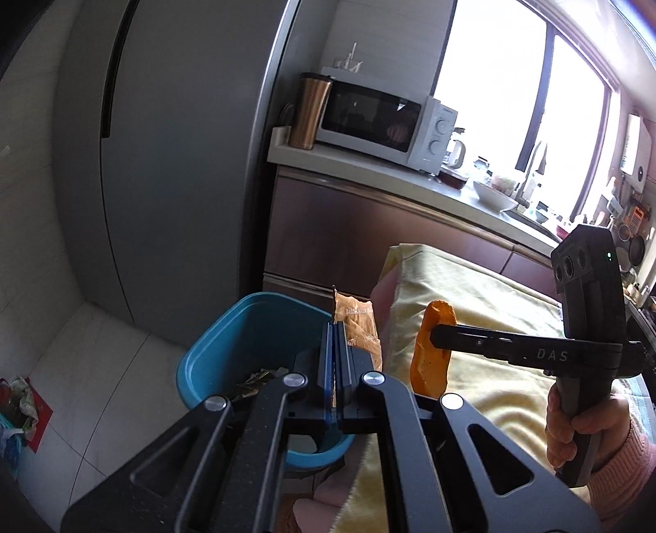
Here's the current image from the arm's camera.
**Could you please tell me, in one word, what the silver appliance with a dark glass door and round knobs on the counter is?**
Microwave

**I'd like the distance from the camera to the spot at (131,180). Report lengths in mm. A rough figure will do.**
492 mm.

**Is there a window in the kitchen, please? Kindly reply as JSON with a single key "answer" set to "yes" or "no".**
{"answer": "yes"}

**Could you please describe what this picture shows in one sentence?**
A black gripper holds a crumpled wrapper near a blue bin in a kitchen, while a person's hand holds another black device with an orange item at its tip.

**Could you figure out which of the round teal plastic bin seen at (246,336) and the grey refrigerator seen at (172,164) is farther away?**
The grey refrigerator.

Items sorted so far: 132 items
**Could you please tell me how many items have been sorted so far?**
So far, 132 items have been sorted.

